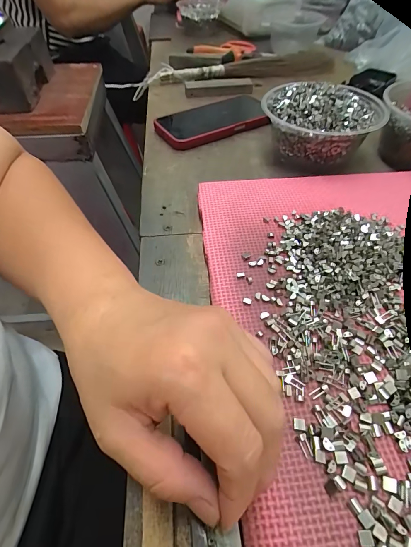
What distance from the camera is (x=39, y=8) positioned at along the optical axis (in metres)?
0.78

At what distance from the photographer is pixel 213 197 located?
0.32m

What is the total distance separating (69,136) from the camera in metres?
0.55

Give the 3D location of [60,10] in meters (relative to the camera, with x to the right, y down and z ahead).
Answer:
(-0.337, -0.611, 0.727)

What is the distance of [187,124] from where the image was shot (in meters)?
0.48

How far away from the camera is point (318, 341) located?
0.22m

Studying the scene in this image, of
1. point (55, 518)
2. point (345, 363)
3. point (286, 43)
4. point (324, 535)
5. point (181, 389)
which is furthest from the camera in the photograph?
point (286, 43)

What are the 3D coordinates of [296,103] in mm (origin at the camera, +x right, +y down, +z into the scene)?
(102, -192, 353)

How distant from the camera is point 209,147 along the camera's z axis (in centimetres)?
41.4

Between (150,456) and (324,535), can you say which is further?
(324,535)

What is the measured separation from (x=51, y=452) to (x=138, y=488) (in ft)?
0.45

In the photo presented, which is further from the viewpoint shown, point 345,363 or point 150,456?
point 345,363

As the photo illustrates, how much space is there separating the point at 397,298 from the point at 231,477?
195 millimetres

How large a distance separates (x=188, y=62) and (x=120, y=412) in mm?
615

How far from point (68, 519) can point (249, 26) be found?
977mm

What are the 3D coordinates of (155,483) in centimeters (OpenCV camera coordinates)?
(-2.0, 8.6, 12.8)

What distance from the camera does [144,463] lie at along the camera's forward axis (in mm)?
129

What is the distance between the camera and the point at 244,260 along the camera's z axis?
0.27 metres

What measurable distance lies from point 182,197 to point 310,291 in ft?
0.58

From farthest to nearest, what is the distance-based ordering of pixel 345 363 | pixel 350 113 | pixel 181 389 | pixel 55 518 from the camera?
pixel 350 113 → pixel 55 518 → pixel 345 363 → pixel 181 389

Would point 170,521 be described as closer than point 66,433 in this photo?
Yes

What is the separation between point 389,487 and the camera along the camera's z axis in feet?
0.54

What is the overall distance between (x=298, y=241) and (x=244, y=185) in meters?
0.10
